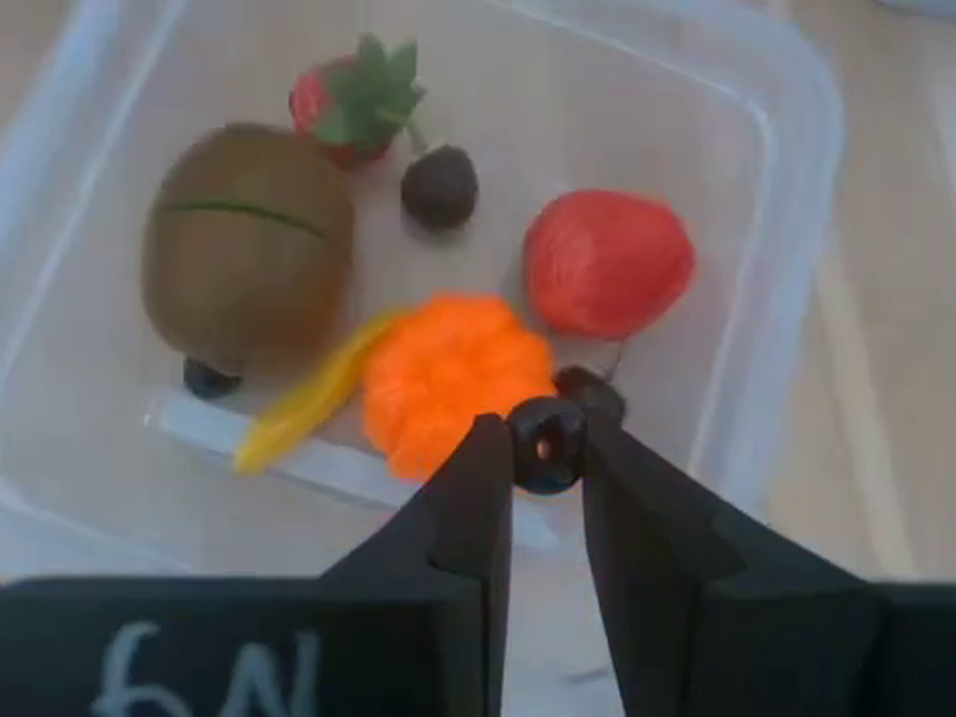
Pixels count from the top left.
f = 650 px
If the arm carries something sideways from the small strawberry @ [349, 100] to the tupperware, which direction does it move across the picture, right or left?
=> right
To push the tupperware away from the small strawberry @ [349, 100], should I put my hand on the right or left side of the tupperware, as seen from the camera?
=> left
